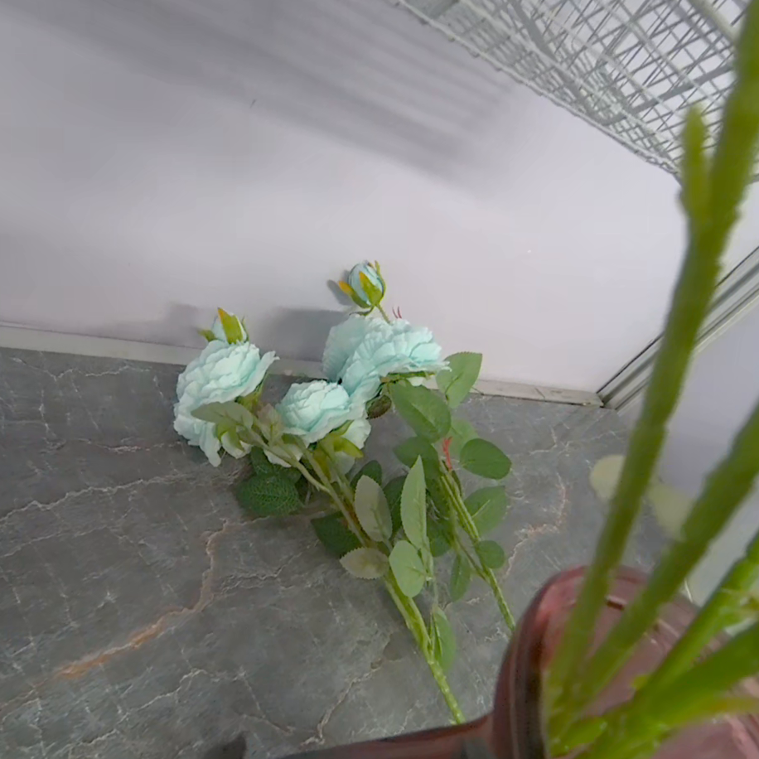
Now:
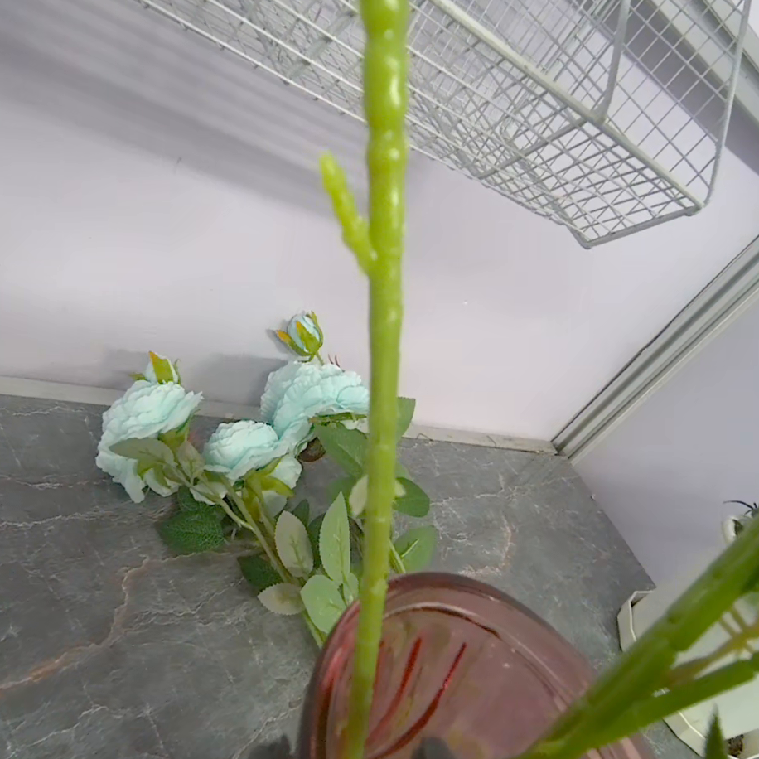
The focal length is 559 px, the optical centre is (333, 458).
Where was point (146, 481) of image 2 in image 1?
[221, 443]
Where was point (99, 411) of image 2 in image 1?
[168, 371]
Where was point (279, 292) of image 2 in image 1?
[340, 241]
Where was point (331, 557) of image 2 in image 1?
[411, 521]
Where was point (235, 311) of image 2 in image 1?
[300, 263]
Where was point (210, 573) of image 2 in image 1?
[287, 536]
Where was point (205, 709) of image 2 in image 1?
[294, 671]
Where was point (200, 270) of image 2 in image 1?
[267, 220]
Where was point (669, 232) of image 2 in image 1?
hidden
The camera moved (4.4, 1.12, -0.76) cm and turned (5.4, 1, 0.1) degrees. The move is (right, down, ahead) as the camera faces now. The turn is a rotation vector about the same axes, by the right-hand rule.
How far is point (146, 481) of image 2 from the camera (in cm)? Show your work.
Match in image 1: (221, 443)
Lens distortion: small
Without the rotation = (221, 443) rotated by (-5.4, -1, -0.1) degrees = (211, 496)
Shift in x = 211 - 146 = 65 px
Pixels from centre = 211 - 333 = -122 px
Depth = (focal length * move right - pixels from centre * move ahead) / shift = (559 * 4.4 - (-122) * (-0.76)) / 65 = (2459.6 - 92.72) / 65 = 2366.88 / 65 = 36.4 cm
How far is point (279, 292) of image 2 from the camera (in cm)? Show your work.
Match in image 1: (340, 241)
Lens distortion: small, but non-square pixels can throw off triangulation
Depth by eye ≈ 44.5 cm
